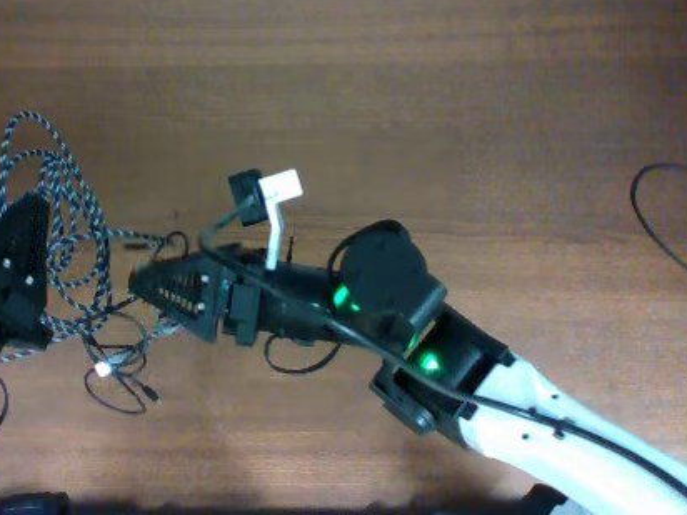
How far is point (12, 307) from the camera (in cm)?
50.8
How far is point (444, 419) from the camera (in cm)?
53.3
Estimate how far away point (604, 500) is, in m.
0.460
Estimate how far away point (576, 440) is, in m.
0.479
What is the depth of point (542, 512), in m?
0.680
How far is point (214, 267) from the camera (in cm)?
54.9
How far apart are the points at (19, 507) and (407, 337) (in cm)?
41.4
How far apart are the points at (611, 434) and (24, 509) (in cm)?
50.3
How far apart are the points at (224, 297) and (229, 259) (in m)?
0.028
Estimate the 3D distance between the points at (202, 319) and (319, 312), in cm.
8.7
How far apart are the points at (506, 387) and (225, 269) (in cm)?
20.8
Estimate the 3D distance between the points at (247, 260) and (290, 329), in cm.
6.8
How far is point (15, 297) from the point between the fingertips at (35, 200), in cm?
7.8
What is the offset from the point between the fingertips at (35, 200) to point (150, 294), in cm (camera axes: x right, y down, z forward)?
7.9, 6.9, 2.6
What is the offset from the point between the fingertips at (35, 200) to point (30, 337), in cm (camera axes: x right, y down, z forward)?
1.5, 8.7, -6.8
